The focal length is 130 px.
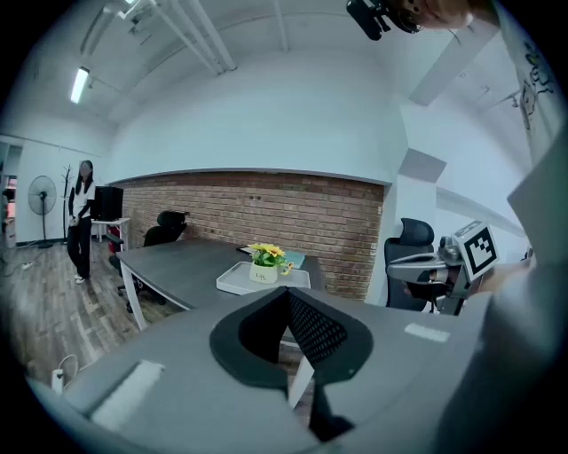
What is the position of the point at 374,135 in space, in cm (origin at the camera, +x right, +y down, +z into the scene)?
(71.6, -72.6, 84.4)

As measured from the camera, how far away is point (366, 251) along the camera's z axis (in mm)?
1022

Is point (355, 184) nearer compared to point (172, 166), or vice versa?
point (355, 184)

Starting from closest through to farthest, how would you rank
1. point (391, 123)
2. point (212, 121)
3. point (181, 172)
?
point (391, 123) < point (212, 121) < point (181, 172)

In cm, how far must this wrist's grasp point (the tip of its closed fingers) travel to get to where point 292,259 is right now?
78.4

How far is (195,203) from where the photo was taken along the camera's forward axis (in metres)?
1.230

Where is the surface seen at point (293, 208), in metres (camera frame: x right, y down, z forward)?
(0.059, -0.133, 1.095)

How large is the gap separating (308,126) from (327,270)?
3.896 feet

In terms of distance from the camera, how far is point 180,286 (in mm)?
423

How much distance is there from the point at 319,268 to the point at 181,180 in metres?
1.657

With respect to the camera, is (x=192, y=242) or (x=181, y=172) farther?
(x=181, y=172)

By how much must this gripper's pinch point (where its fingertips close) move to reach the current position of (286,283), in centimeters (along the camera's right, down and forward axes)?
(-0.8, 21.4, 47.2)

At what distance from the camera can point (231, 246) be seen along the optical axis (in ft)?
3.534

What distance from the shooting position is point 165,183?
129.4cm

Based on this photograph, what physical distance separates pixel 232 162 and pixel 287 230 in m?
0.729

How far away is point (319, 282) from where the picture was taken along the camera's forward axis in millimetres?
649

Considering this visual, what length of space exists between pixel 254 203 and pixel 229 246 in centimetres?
42.6

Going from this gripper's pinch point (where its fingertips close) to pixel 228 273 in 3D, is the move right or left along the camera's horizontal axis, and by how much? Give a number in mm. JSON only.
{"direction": "left", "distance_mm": 274}

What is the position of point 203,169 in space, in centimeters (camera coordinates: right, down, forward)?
(-77.5, -52.1, 109.4)

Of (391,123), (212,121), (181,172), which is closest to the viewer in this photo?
(391,123)

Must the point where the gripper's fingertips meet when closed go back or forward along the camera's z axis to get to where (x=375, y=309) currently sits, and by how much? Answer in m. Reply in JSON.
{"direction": "back", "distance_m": 0.046}

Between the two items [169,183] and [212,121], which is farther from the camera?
[169,183]

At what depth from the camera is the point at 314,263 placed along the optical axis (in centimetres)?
91.9

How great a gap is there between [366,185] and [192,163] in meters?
1.605

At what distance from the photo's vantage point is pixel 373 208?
1002 mm

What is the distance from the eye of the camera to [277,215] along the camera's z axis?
1.116m

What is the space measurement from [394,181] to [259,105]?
1292 mm
